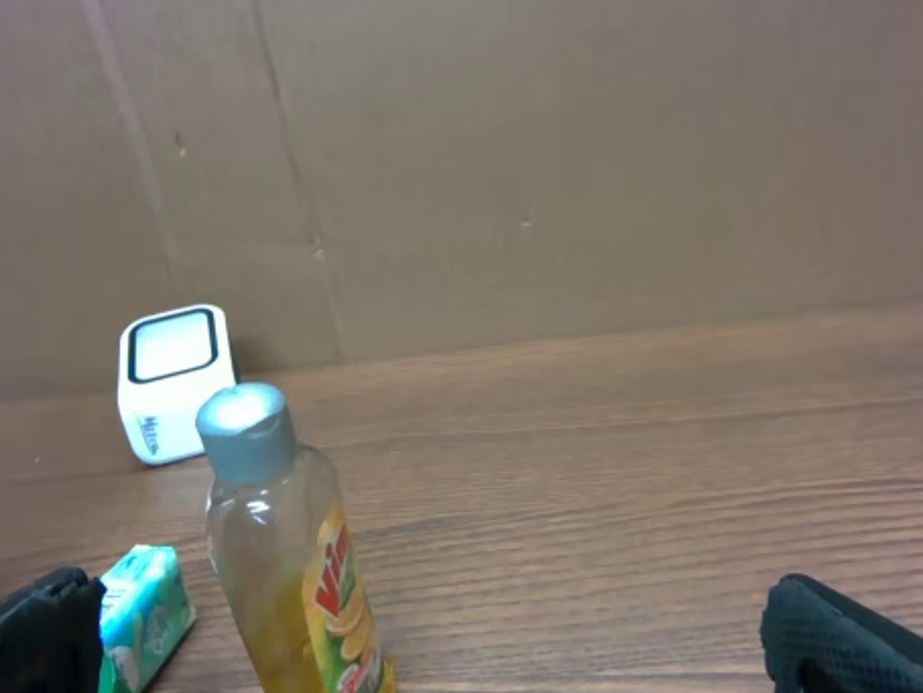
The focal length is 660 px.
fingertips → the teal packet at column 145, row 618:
28 cm.
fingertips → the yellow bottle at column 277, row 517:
15 cm.
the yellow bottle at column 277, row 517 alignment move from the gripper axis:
Left by 6 cm, then down by 7 cm.
